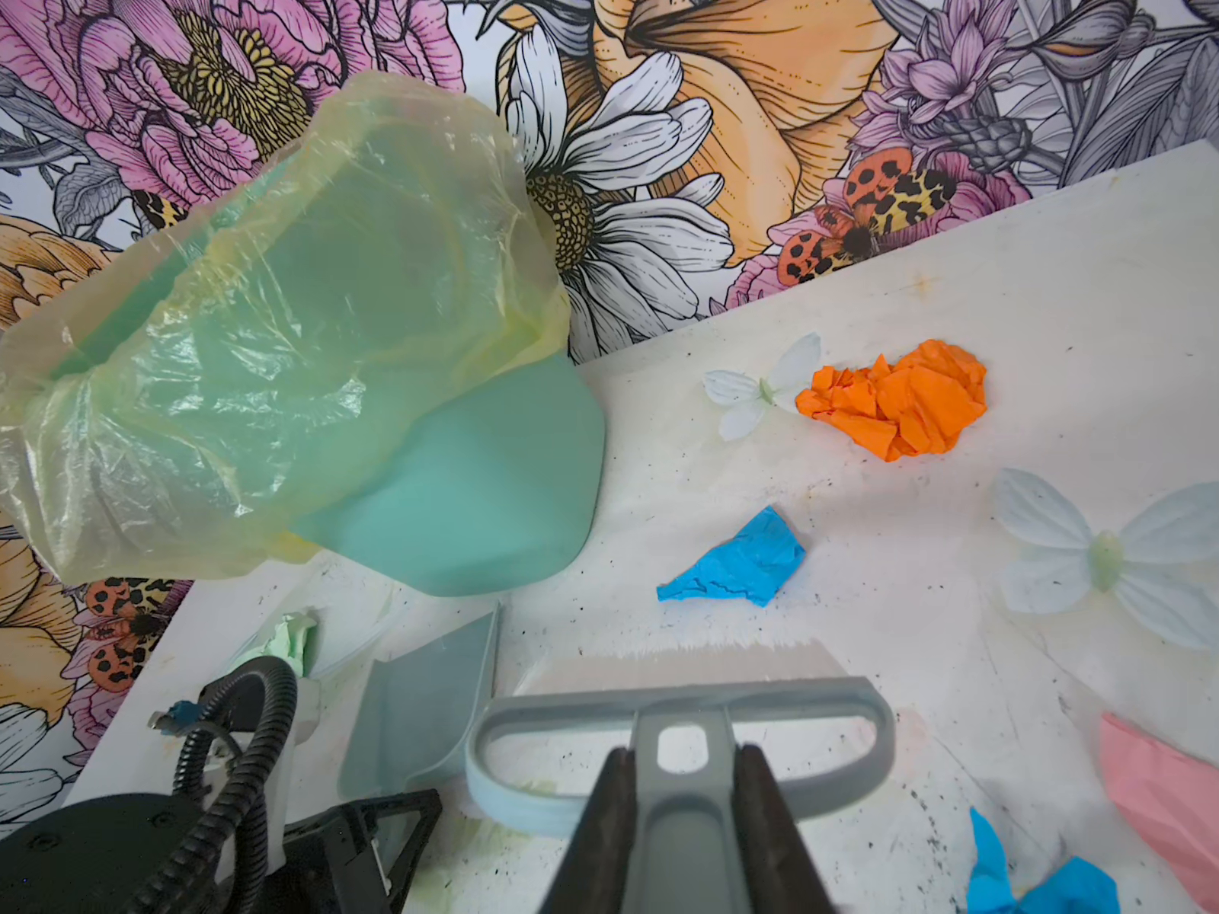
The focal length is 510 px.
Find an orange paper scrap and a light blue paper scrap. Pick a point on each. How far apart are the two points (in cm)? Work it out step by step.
Orange paper scrap: at (905, 407), depth ≈ 33.9 cm
Light blue paper scrap: at (747, 566), depth ≈ 33.2 cm
Gap in the image plane ≈ 14.3 cm
Depth gap = 33.9 - 33.2 = 0.7 cm
Distance = √(gap in the image plane² + depth gap²) = √(14.3² + 0.7²) = 14.3 cm
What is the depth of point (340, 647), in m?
0.473
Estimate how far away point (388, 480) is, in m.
0.285
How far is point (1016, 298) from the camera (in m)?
0.362
